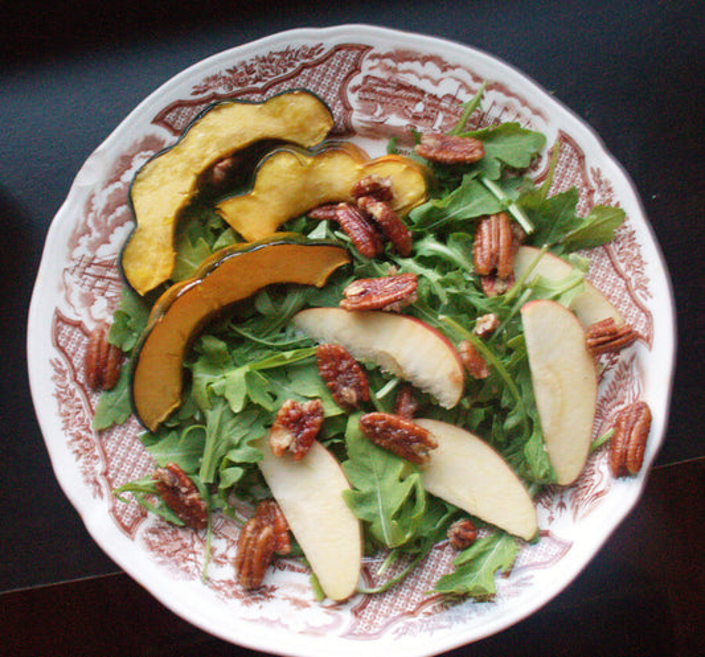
**Question:** Check the length of the apple slice at (561, 384). [cm] Number only.
**Answer:** 7.1

**Question:** Can you estimate how long the pecan half at (495, 253) is, in cm? Number only.
**Answer:** 3.2

**Question:** Hey, how wide's the apple slice at (561, 384), in cm? Number only.
**Answer:** 2.5

**Question:** would the salad on plate at (360, 343) be more than 11cm across
True or false?
**Answer:** true

**Question:** How wide do my fingers need to spread to hold the pecan half at (495, 253), in cm? Number only.
**Answer:** 1.7

